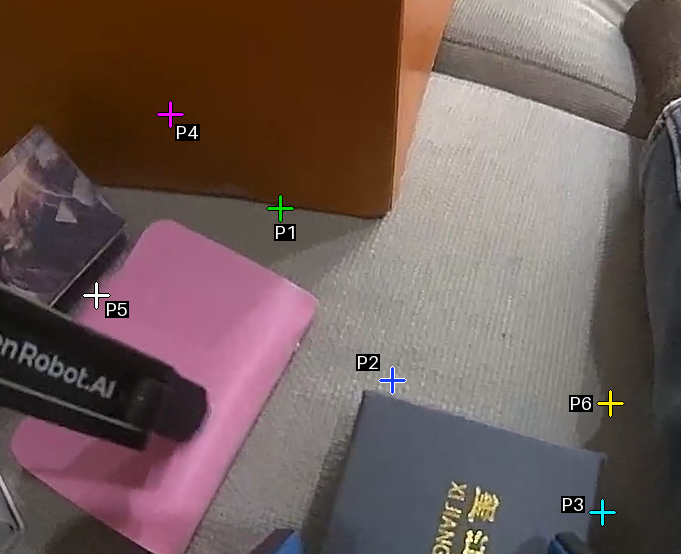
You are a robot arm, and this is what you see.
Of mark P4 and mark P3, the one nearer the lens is mark P3.
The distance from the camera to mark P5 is 22.0 centimetres.
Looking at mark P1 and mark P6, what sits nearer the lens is mark P6.
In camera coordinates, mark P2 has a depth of 19.8 centimetres.
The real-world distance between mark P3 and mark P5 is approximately 18.7 centimetres.
